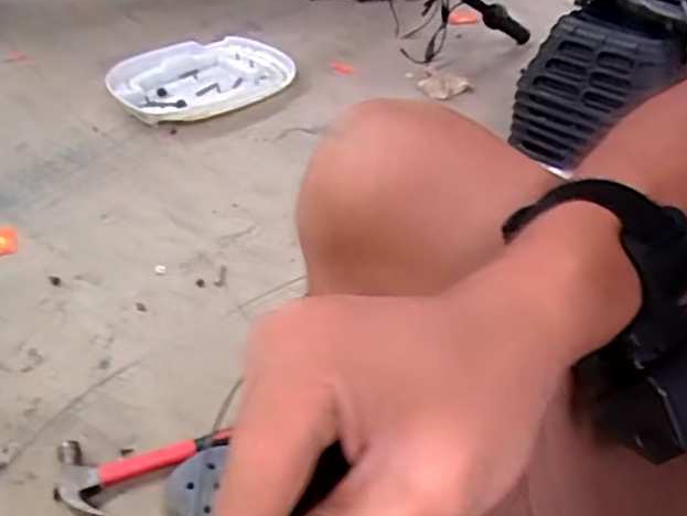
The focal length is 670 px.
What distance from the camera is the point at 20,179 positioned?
1117 millimetres

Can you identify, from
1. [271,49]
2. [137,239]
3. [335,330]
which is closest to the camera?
[335,330]

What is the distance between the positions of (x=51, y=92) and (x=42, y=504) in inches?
38.66

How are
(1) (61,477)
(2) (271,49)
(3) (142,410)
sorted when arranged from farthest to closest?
(2) (271,49), (3) (142,410), (1) (61,477)

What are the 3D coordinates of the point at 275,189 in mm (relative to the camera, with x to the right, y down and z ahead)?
(-112, -112, 1087)

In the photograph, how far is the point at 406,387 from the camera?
0.164 metres

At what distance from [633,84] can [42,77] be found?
45.45 inches

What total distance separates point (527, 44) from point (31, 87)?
3.616ft

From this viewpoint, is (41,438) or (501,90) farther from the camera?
(501,90)

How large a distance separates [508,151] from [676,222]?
4.28 inches

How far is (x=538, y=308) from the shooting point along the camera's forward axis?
196 millimetres

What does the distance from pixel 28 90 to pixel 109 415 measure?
0.912 metres

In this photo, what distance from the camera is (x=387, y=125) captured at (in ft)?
1.126

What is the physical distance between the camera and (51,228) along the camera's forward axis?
101.3 centimetres

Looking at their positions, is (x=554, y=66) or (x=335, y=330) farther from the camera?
(x=554, y=66)

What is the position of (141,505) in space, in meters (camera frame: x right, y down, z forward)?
(-0.206, 0.252, 0.671)

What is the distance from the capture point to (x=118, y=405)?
76.8 centimetres

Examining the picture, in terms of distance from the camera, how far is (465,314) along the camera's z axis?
19.0 cm

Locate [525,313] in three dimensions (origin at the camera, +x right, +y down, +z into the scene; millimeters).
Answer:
(53, 16, 194)

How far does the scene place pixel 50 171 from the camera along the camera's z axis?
3.758 ft

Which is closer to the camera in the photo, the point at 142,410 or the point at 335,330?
the point at 335,330

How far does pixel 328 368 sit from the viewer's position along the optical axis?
16.2 centimetres

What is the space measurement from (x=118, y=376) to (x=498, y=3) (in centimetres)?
114.3
